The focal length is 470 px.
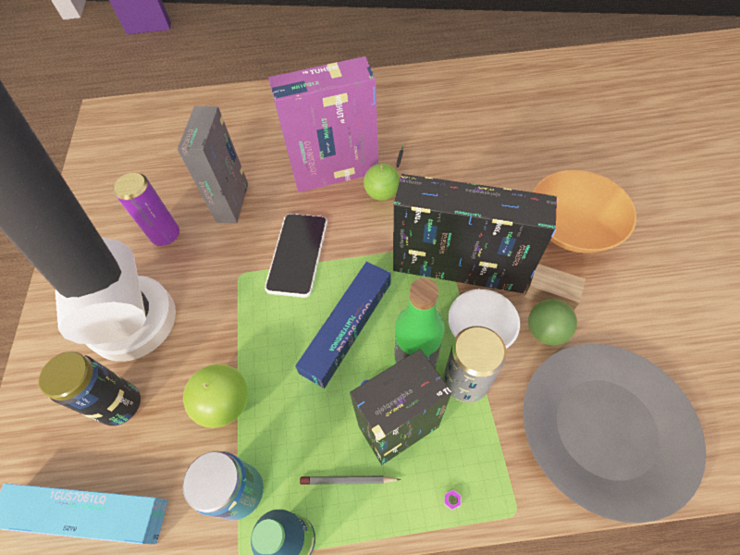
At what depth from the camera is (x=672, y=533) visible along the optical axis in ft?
4.244

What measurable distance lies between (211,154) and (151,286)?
227 millimetres

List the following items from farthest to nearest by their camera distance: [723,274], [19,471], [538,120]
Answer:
[538,120] → [723,274] → [19,471]

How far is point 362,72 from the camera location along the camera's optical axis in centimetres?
71.8

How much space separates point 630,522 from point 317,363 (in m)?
0.434

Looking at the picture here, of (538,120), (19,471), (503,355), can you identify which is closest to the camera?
(503,355)

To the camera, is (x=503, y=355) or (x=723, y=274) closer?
(x=503, y=355)

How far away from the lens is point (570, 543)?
1291 mm

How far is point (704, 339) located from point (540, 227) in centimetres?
33.2

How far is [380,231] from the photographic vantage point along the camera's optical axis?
820 millimetres

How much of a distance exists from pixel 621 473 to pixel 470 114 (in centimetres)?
68.9

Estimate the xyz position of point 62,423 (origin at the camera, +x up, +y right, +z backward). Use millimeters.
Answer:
(-208, -439, -675)

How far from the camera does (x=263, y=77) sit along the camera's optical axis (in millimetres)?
2335

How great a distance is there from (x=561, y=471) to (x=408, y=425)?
237 millimetres

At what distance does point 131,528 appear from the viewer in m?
0.567

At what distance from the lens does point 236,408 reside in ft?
2.045

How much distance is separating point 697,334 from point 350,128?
0.620 m

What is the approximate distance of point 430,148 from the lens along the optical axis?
91.5 cm

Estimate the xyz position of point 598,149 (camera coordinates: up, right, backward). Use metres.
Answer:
(0.243, 0.432, -0.896)

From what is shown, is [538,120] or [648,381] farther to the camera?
[538,120]

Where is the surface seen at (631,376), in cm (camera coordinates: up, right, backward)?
(-13.9, 36.8, -66.6)

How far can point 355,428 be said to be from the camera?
2.146ft

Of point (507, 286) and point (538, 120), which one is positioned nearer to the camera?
point (507, 286)
